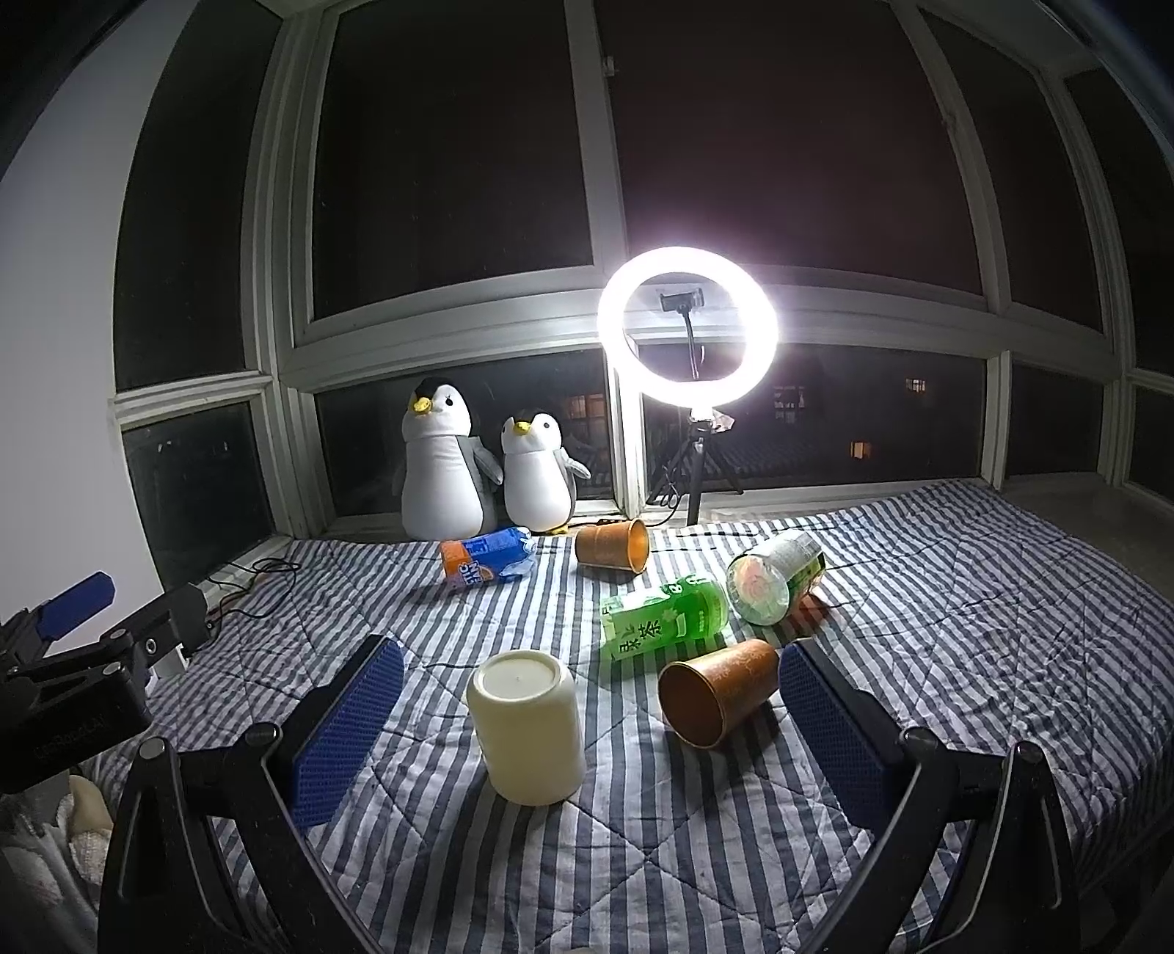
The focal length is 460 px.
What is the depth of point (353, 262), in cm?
73.9
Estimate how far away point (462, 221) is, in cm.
70.9
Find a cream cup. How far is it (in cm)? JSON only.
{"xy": [527, 726], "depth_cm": 25.6}
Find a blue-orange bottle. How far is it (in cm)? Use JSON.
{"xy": [485, 555], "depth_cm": 59.2}
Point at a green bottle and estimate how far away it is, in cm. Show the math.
Pixel: (664, 618)
Endpoints: (602, 626), (728, 604)
Size in pixels = √((728 − 602)² + (626 − 604)²) = 128 px
Actual size ≈ 12.7 cm
Depth = focal length × actual size / size in pixels = 460 × 12.7 / 128 = 45.6 cm
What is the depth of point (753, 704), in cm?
31.1
